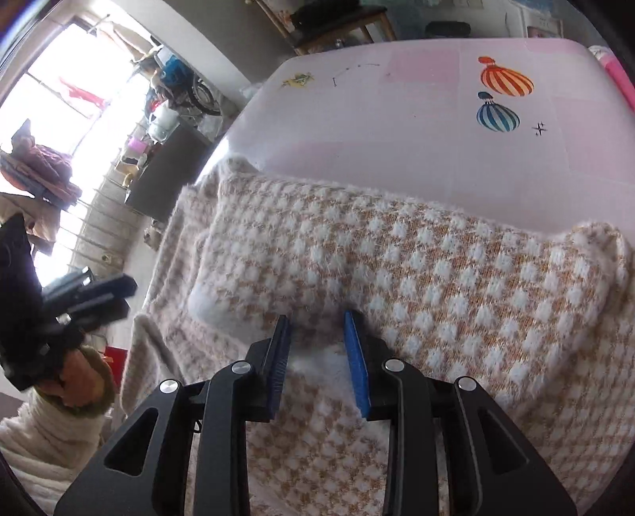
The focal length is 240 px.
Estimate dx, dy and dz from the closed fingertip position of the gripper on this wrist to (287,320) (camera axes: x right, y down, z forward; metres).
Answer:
(-0.014, -0.009, -0.015)

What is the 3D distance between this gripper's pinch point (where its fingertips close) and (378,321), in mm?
39

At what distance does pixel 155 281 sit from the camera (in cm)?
23.6

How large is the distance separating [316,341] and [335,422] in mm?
43

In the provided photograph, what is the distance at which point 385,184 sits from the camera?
0.544 feet

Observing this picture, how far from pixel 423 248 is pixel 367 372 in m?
0.057

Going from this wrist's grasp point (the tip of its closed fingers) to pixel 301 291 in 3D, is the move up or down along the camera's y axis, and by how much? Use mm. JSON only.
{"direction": "up", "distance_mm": 22}

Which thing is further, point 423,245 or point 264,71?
point 264,71

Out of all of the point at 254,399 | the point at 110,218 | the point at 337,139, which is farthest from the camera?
the point at 110,218

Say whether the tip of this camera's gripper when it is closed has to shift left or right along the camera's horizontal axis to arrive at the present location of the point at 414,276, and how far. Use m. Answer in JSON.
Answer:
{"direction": "right", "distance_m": 0.041}

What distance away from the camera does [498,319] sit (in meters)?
0.075

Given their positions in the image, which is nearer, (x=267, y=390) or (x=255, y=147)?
(x=267, y=390)

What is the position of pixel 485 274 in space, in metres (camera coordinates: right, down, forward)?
(0.070, 0.005, 0.082)

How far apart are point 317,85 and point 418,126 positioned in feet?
0.587

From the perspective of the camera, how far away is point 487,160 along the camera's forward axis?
13.0 cm

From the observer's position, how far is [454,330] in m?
0.085

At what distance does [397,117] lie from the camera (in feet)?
0.613

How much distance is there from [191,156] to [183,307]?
1.231 meters

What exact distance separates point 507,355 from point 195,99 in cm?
201.9

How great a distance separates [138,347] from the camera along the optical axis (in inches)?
8.59

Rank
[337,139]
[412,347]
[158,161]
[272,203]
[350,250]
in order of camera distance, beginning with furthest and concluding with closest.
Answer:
[158,161] > [337,139] > [272,203] > [350,250] > [412,347]

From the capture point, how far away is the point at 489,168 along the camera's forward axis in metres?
0.127

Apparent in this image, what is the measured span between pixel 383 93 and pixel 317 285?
22.3 centimetres

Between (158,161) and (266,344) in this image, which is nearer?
(266,344)

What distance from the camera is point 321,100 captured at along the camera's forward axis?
25.1cm

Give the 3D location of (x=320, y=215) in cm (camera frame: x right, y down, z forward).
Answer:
(0.3, -2.5, 12.9)

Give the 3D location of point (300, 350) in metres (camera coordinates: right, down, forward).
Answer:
(-0.007, 0.045, 0.121)
